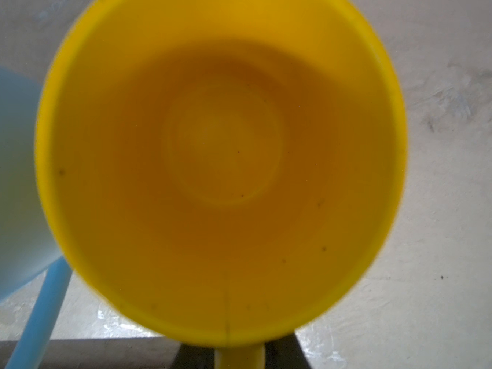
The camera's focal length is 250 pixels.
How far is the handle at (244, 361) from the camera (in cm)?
6.0
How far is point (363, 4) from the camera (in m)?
0.152
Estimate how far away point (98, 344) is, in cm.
15.4
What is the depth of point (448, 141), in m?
0.157
